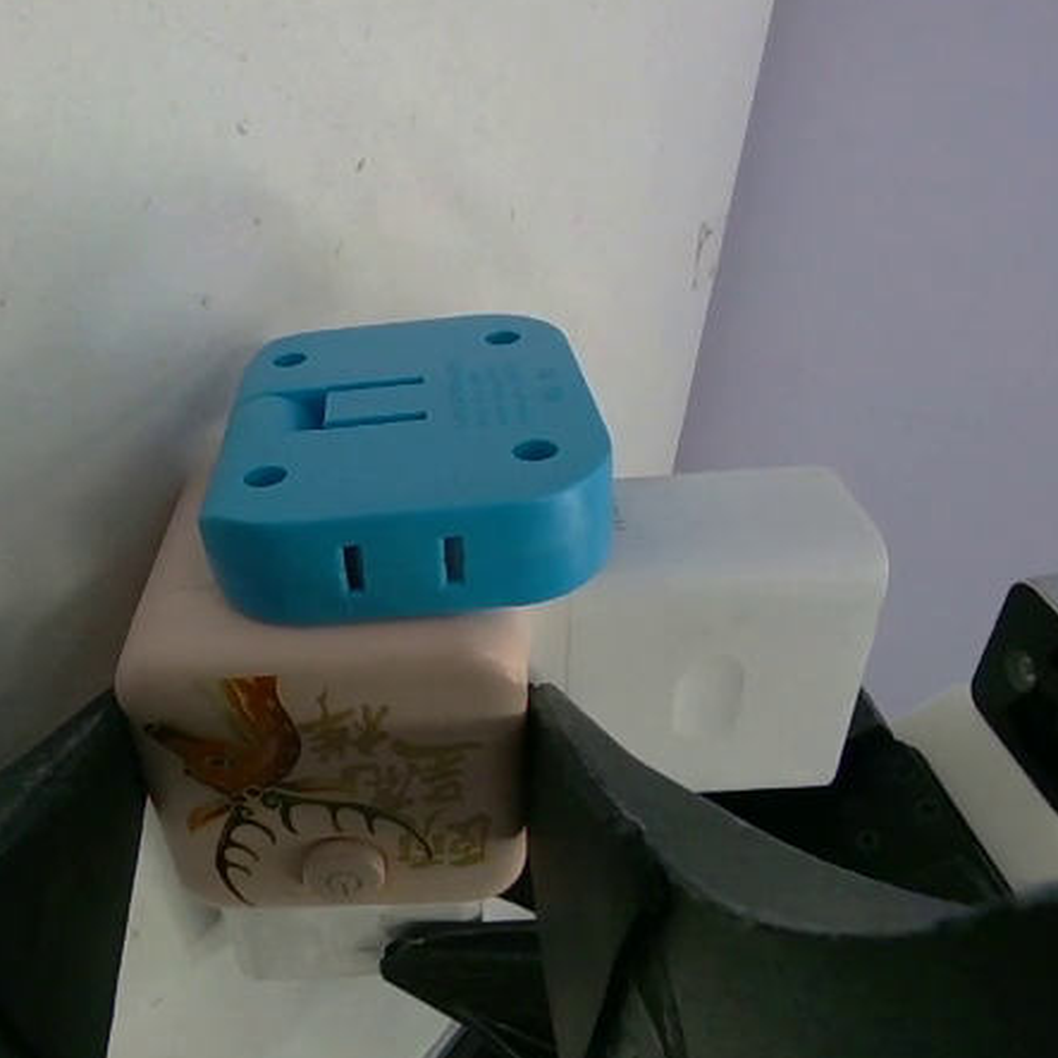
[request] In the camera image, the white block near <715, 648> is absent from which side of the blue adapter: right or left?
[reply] Left
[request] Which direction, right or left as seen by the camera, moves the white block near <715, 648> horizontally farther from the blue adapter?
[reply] Right
